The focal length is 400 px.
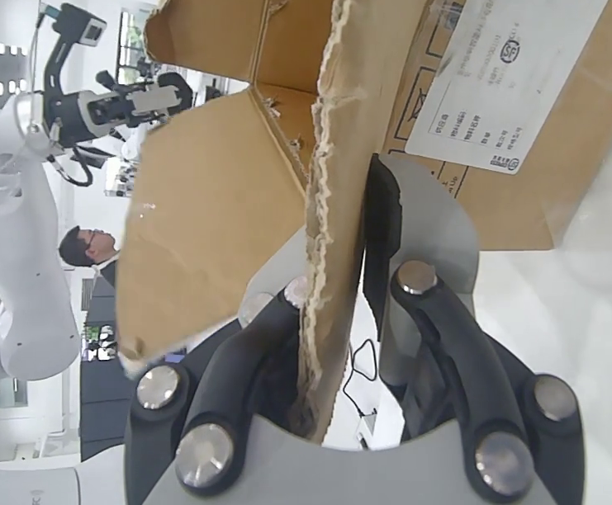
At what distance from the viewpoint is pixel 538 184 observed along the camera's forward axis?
198 mm

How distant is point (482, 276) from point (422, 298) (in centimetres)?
26.0

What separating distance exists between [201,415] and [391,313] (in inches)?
1.56

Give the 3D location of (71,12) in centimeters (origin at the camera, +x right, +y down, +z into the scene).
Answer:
(-25.8, -25.8, 42.0)

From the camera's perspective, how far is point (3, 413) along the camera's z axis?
6.022 meters

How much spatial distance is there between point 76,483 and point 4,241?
292 millimetres

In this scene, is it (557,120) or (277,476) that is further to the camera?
(557,120)

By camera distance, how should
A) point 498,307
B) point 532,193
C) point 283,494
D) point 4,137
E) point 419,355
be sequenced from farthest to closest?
point 4,137
point 498,307
point 532,193
point 419,355
point 283,494

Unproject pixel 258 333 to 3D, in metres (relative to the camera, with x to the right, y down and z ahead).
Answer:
(-0.009, 0.016, 0.084)

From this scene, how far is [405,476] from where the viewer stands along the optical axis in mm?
61

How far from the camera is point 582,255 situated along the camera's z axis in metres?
0.226

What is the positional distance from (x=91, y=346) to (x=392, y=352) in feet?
19.581

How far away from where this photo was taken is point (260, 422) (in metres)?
0.072

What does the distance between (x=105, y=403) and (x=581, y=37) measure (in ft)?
20.195

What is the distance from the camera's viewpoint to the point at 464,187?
184 mm

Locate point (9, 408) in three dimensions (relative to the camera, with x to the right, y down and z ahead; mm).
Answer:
(-3984, 2092, 6048)

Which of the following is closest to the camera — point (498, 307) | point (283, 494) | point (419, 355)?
point (283, 494)

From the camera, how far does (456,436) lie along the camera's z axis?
0.064m

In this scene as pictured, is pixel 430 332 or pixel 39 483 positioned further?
pixel 39 483

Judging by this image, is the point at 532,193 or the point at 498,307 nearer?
the point at 532,193

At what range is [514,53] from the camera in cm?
14.4

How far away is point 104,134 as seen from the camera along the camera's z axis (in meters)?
0.466

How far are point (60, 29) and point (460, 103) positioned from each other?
464 millimetres
